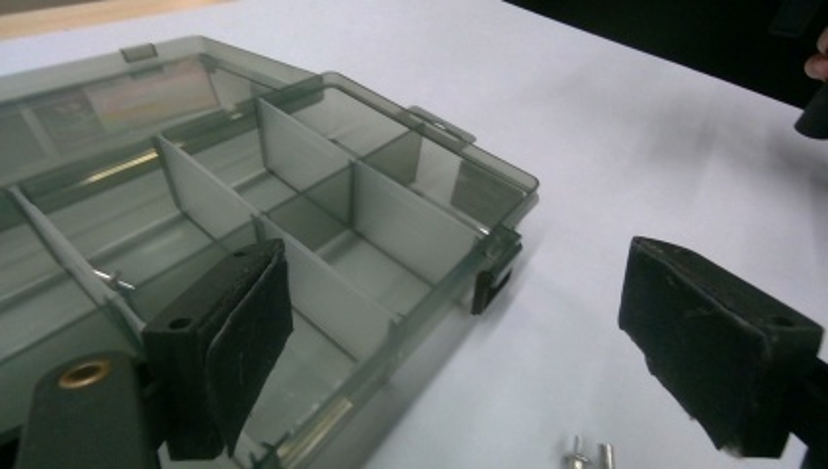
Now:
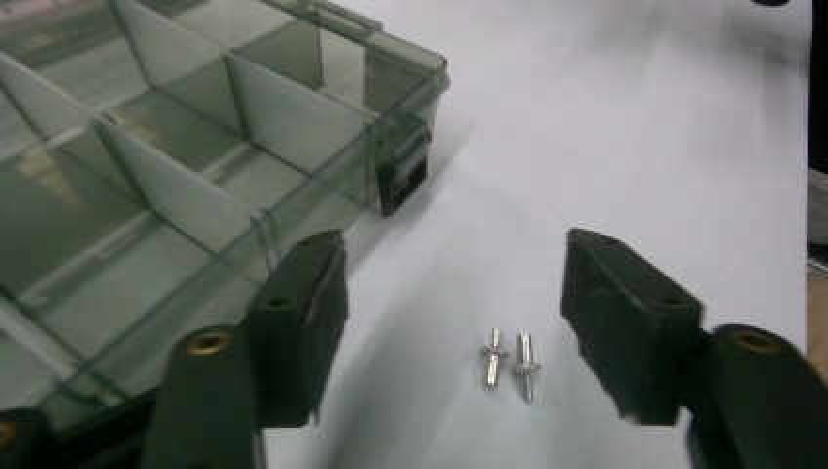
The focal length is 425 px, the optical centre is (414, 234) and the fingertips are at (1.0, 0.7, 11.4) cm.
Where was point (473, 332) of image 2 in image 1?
[554, 436]
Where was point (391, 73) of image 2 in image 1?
[483, 182]
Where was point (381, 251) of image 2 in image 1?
[468, 349]
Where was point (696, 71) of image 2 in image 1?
[746, 190]
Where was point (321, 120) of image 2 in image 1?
[430, 226]
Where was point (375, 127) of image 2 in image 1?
[484, 242]
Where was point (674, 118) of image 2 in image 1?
[729, 235]
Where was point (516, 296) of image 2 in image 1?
[594, 403]
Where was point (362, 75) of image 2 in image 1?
[453, 178]
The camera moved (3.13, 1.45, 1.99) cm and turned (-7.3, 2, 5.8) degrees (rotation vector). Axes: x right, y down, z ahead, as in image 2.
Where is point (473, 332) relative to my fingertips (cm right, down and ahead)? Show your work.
In image 1: (554, 436)
Lens distortion: small
With the camera's turn undone = (554, 436) rotated by (7.3, -2, -5.8) degrees = (547, 358)
Disparity in x = 547 − 473 = 74 px
Pixels from centre = 547 − 414 = 133 px
Depth = (focal length × move right − pixels from centre × move ahead) / disparity = (425 × 3.13 − 133 × 1.99) / 74 = (1330.25 − 264.67) / 74 = 1065.58 / 74 = 14.4 cm
Right of the camera = (x − centre x) × depth / focal length = (473 − 414) × 14.4 / 425 = 2.0 cm
Down from the camera = (y − centre y) × depth / focal length = (332 − 234) × 14.4 / 425 = 3.3 cm
From the fingertips = (right, down, depth) − fingertips = (2.0, 3.3, 14.4) − (1.0, 0.7, 11.4) = (1.0, 2.6, 3.0) cm
Is that point where the fingertips would close? no
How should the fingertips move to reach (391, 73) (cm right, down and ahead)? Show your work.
In image 1: (483, 182)
Lens distortion: small
With the camera's turn undone = (483, 182) rotated by (7.3, -2, -5.8) degrees = (461, 120)
Disparity in x = 461 − 391 = 70 px
Pixels from centre = 461 − 414 = 47 px
Depth = (focal length × move right − pixels from centre × move ahead) / disparity = (425 × 3.13 − 47 × 1.99) / 70 = (1330.25 − 93.53) / 70 = 1236.72 / 70 = 17.7 cm
Right of the camera = (x − centre x) × depth / focal length = (391 − 414) × 17.7 / 425 = -1.0 cm
Down from the camera = (y − centre y) × depth / focal length = (73 − 234) × 17.7 / 425 = -6.7 cm
From the fingertips = (right, down, depth) − fingertips = (-1.0, -6.7, 17.7) − (1.0, 0.7, 11.4) = (-2.0, -7.4, 6.3) cm
Is that point where the fingertips would close? no
